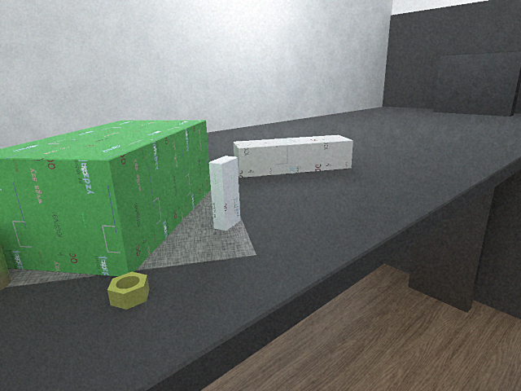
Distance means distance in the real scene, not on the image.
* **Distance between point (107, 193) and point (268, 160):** 12.9 inches
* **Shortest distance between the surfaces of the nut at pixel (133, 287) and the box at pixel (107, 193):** 0.5 inches
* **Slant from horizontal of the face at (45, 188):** 90°
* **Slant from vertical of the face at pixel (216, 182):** 0°
